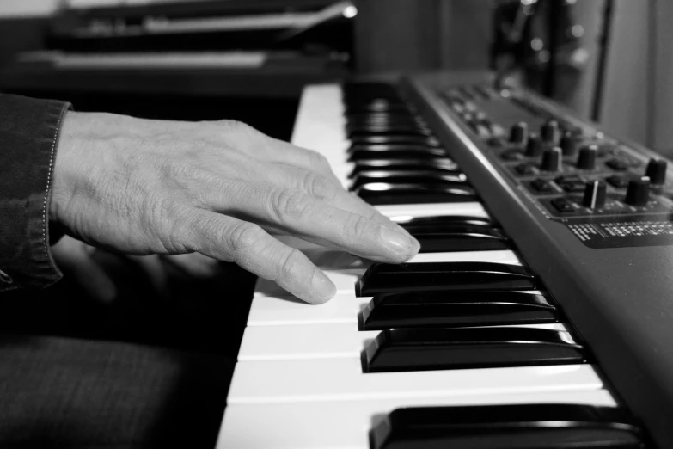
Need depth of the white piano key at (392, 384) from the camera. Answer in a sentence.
The camera is 0.322 metres from the white piano key at (392, 384).
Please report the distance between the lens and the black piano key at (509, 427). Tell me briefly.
Roughly 0.294 metres from the viewpoint.
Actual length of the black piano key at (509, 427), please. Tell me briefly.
around 0.092 metres
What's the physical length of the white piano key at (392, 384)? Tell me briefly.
around 0.141 metres
